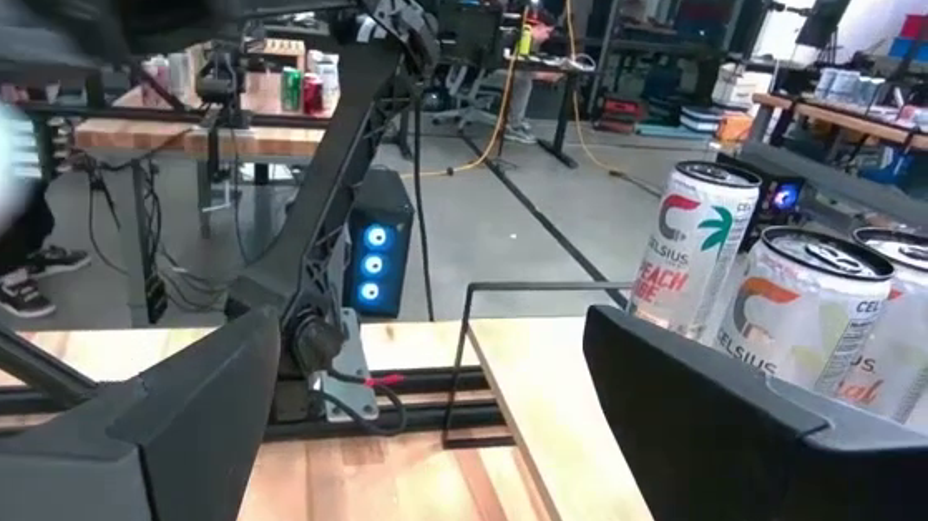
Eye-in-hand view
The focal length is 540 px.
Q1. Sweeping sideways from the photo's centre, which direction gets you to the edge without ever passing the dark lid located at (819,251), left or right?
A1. left

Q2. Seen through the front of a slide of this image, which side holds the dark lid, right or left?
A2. right

